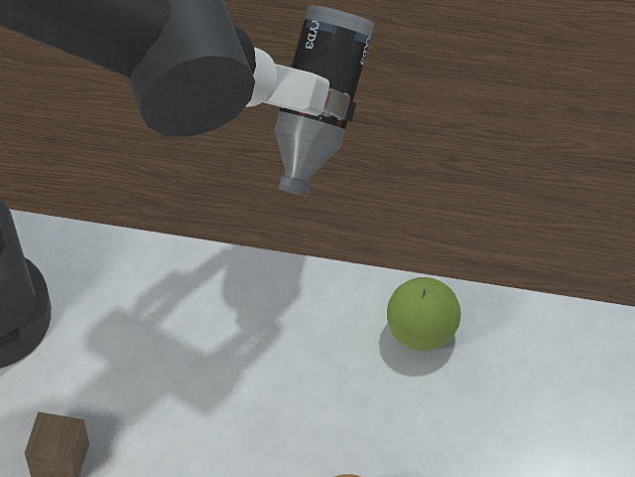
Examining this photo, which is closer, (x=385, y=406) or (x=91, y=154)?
(x=385, y=406)

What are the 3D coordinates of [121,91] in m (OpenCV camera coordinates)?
(-0.292, -0.218, 3.299)

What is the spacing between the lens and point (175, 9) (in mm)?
1898

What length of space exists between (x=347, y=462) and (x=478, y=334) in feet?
0.660

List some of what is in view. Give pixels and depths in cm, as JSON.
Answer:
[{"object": "bottle", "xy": [340, 65], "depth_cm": 216.6}]

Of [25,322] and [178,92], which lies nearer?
[178,92]

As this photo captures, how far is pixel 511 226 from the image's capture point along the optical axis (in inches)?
123.51

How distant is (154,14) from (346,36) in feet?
1.072

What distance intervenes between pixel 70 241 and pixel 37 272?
0.077 m

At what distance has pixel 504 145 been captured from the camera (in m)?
3.221

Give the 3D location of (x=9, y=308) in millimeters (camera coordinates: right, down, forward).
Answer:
(-307, 70, 2210)

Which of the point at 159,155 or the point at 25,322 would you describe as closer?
the point at 25,322

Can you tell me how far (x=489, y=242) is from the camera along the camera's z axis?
3.121m

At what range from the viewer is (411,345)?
2.237 m

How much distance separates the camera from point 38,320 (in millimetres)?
2263

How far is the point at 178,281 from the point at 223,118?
0.419 m

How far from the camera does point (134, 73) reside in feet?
6.226

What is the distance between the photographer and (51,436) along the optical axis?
2167 millimetres
